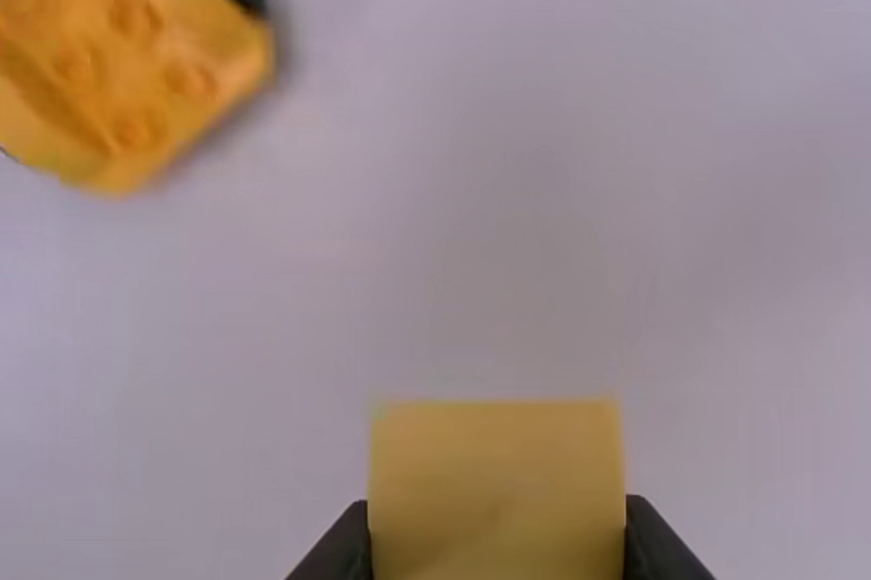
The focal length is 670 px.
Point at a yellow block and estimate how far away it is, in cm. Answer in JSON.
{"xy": [497, 497], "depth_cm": 8.0}
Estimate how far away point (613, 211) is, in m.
0.168
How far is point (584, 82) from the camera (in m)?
0.159
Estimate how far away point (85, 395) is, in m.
0.179
